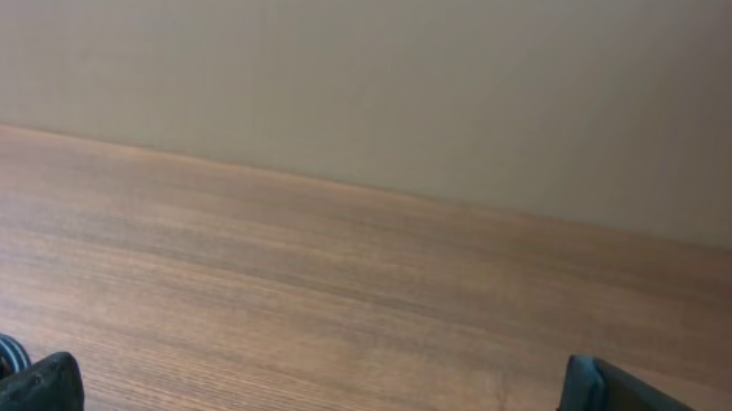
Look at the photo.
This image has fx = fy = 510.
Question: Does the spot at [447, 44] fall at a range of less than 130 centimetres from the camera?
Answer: Yes

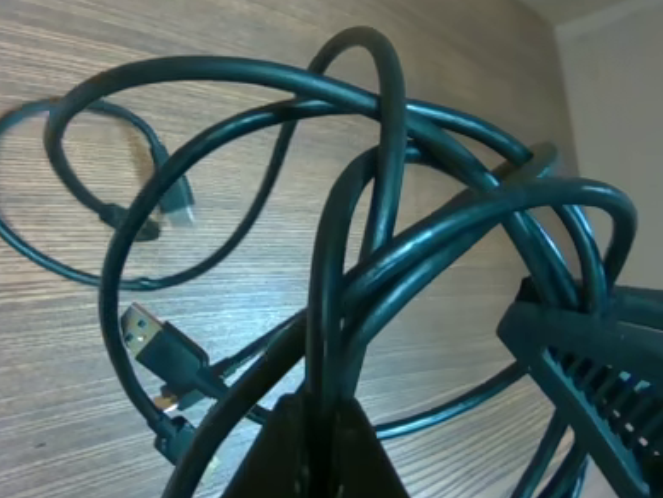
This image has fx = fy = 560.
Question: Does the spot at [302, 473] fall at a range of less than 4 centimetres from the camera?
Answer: No

